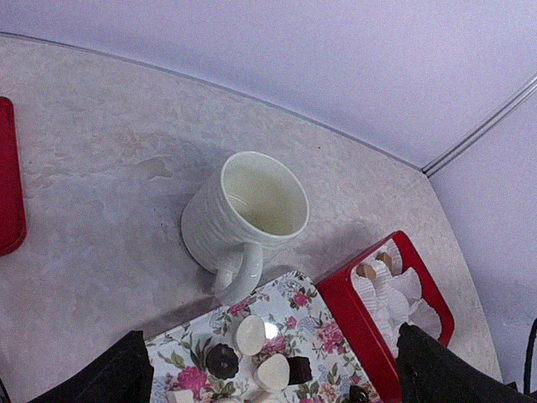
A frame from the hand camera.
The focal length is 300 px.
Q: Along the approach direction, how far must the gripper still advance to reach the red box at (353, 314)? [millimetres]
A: 143 mm
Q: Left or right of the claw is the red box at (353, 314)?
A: right
